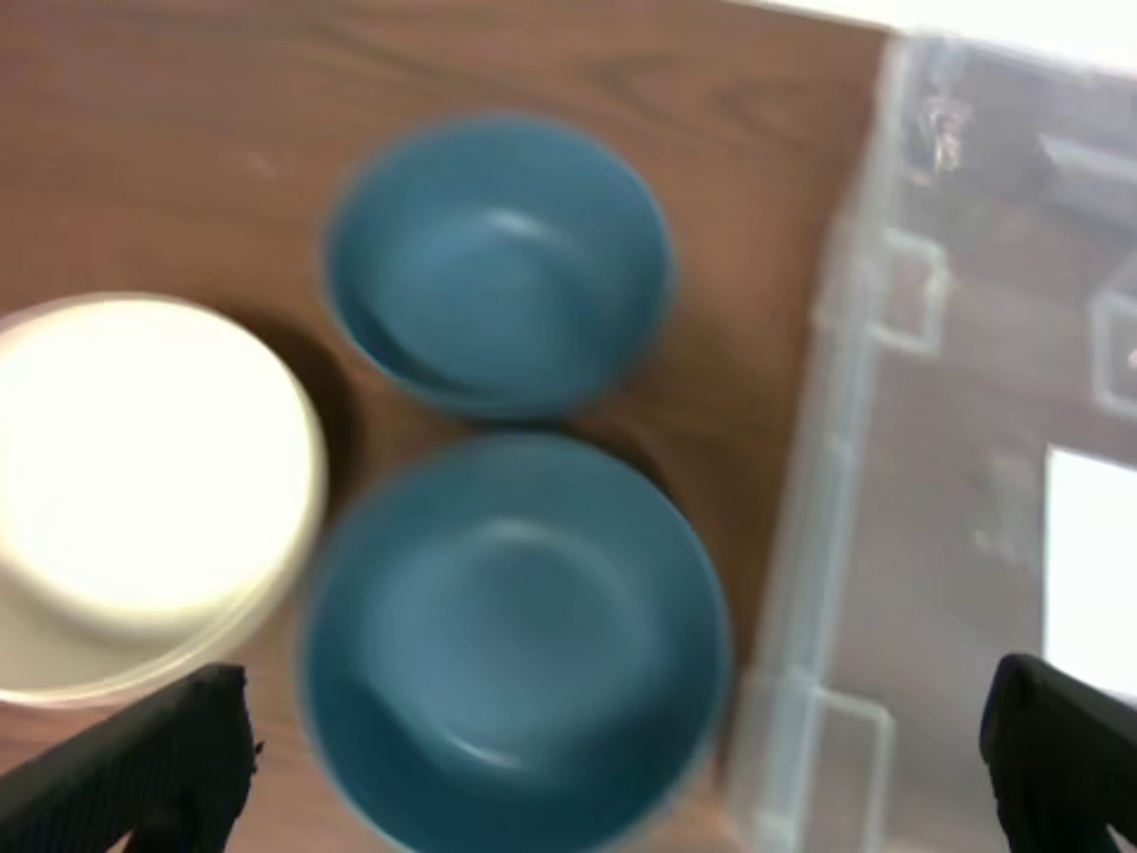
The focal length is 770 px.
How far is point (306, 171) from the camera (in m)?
0.453
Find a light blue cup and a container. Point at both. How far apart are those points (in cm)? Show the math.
Light blue cup: at (498, 268), depth ≈ 44.1 cm
Container: at (1074, 496), depth ≈ 41.7 cm
Gap across the image ≈ 34.2 cm
Depth gap = 44.1 - 41.7 = 2.4 cm
Total distance = √(gap across the image² + depth gap²) = √(34.2² + 2.4²) = 34.3 cm
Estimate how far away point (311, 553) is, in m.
0.367
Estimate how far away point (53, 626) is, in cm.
33.3
